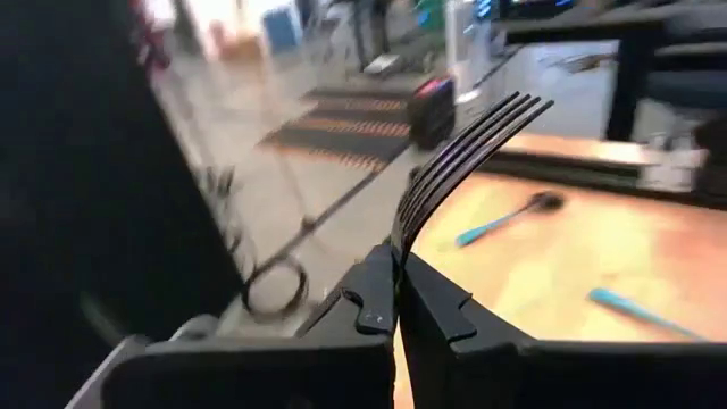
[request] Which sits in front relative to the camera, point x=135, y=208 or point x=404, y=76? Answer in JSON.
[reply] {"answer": "point x=135, y=208"}
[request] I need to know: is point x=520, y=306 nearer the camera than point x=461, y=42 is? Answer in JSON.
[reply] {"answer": true}
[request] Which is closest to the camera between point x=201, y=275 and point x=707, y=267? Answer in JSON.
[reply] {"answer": "point x=707, y=267"}
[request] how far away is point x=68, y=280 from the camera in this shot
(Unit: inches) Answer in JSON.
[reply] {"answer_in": 39.8}
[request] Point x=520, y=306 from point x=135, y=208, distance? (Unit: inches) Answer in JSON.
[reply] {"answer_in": 46.4}
